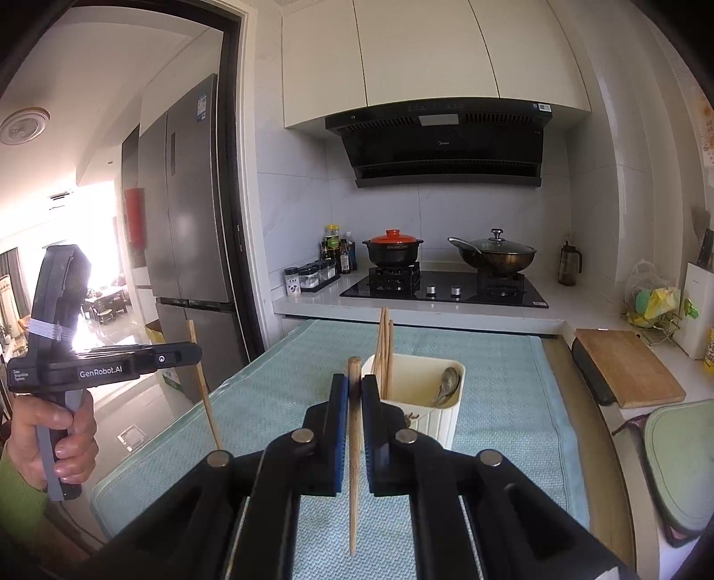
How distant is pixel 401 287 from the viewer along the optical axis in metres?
1.057

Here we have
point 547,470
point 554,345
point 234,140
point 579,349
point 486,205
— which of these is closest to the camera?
point 547,470

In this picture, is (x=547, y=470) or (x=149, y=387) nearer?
(x=547, y=470)

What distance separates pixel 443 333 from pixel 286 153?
0.953 metres

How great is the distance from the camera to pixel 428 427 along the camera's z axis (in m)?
0.335

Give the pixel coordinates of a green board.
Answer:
[682, 464]

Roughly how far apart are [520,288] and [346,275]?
2.665 feet

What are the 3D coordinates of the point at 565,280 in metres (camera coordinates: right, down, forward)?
(0.959, -0.127, 0.963)

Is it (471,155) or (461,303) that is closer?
(461,303)

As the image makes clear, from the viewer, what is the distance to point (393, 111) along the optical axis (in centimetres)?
81.3

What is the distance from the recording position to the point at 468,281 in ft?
3.502

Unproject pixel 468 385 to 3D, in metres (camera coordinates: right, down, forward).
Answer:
(0.253, 0.167, 0.549)

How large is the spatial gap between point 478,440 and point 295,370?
46.2cm

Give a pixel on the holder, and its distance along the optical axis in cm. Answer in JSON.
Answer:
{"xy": [419, 393], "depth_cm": 45.5}

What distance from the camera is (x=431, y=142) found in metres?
0.965

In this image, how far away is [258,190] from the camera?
2.950ft

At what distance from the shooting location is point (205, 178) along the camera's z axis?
36.04 inches

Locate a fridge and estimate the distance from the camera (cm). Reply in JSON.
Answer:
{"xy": [187, 222], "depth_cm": 104.3}

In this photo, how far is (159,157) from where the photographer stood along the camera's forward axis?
101.9 centimetres

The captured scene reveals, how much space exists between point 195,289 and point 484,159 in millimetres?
1434
